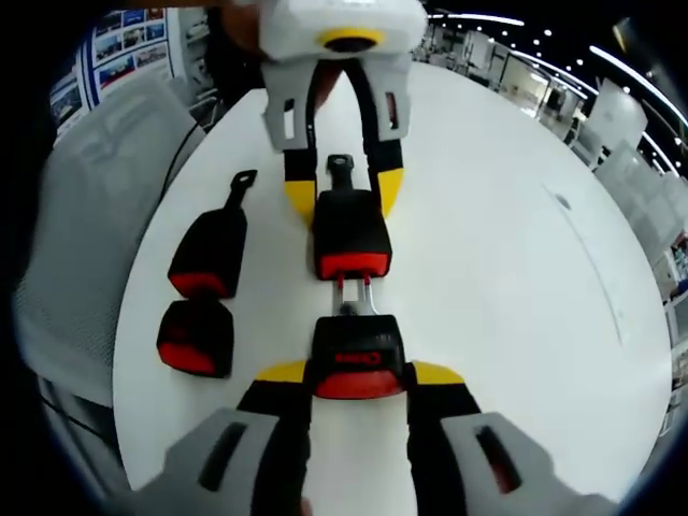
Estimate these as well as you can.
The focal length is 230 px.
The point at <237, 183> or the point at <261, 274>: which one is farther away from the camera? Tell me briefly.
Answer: The point at <237, 183> is deeper.
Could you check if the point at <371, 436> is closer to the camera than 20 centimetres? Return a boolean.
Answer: true
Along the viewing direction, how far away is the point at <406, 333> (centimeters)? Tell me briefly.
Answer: Roughly 15 centimetres from the viewpoint.
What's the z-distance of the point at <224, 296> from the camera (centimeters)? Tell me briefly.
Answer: It's roughly 14 centimetres from the lens.
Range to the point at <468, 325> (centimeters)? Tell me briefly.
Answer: Roughly 15 centimetres from the viewpoint.
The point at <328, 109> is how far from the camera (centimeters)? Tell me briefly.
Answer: It's about 35 centimetres away.
